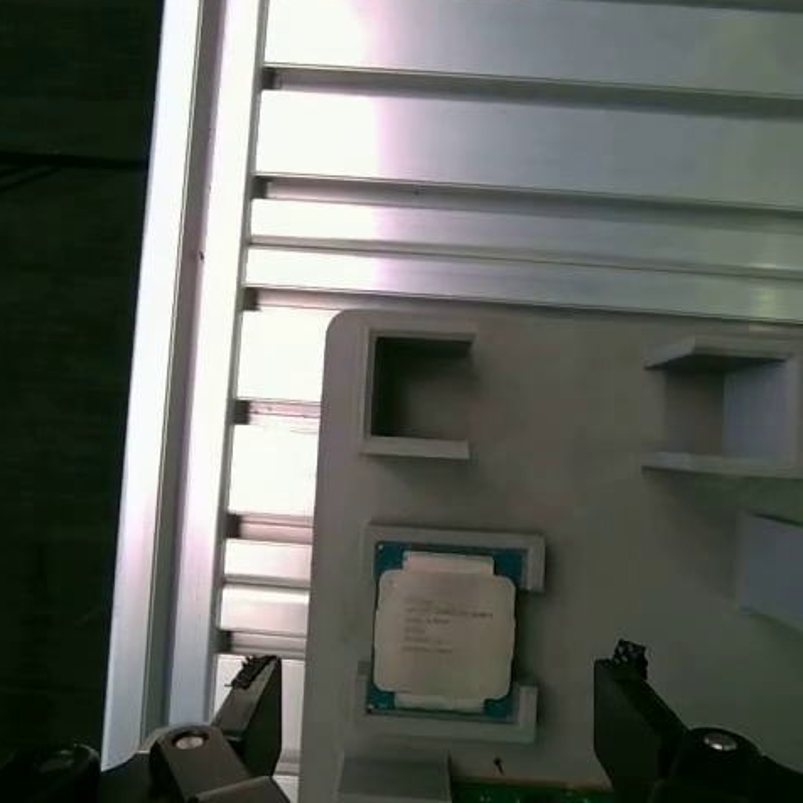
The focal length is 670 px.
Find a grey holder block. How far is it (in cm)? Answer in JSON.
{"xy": [732, 390], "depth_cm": 21.5}
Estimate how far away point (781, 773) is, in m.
0.098
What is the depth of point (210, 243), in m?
0.236
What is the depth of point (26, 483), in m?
1.079
